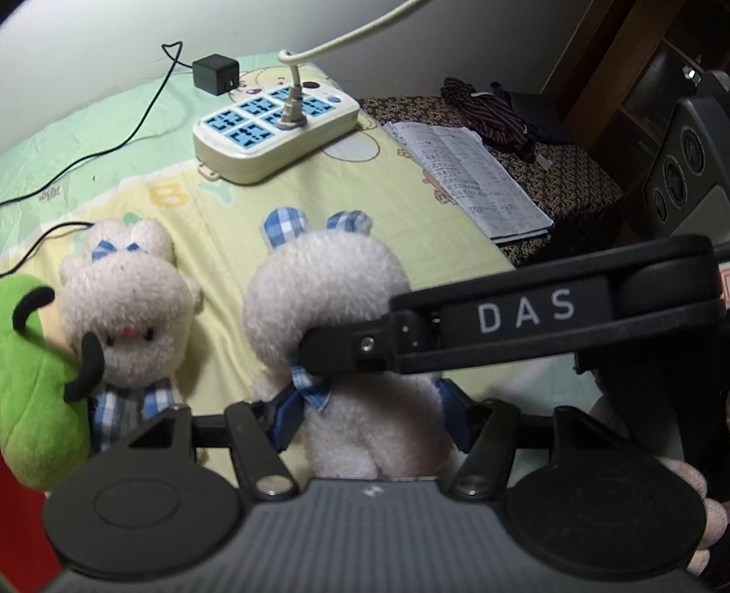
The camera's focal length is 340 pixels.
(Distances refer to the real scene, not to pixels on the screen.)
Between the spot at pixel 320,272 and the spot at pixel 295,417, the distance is 5.6 cm.
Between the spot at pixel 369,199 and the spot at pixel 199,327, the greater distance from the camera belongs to the spot at pixel 369,199.
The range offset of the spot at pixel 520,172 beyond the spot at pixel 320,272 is 52.6 cm.
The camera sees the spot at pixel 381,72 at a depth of 60.9 cm.
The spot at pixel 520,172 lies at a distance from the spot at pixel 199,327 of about 68.7 cm.
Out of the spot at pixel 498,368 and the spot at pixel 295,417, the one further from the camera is the spot at pixel 498,368.
